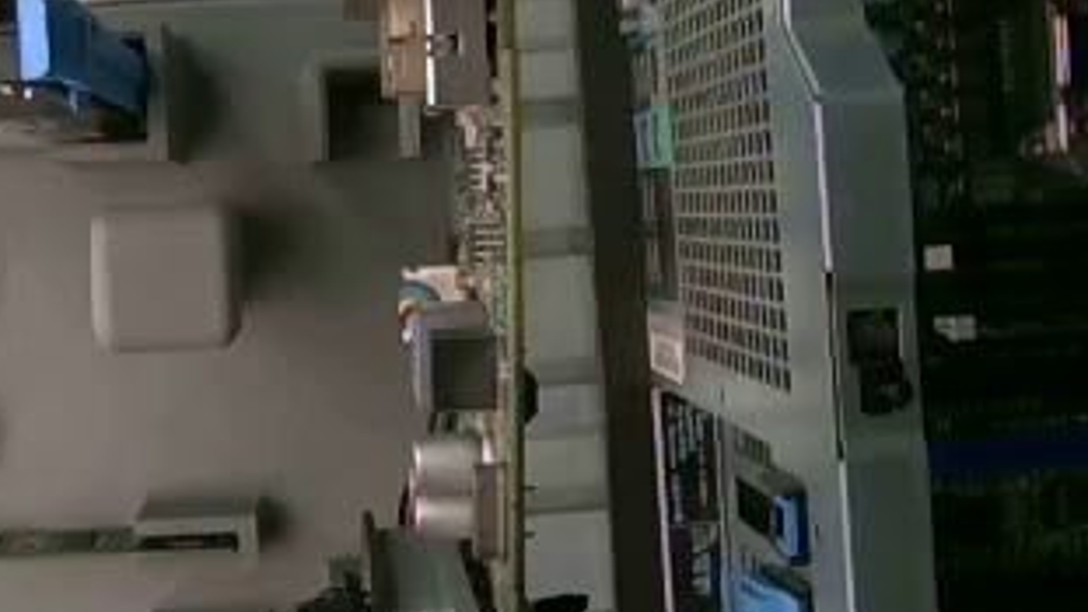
Operator: Width of the grey block at [166, 267] please. I need it in cm. Number only.
Robot: 3
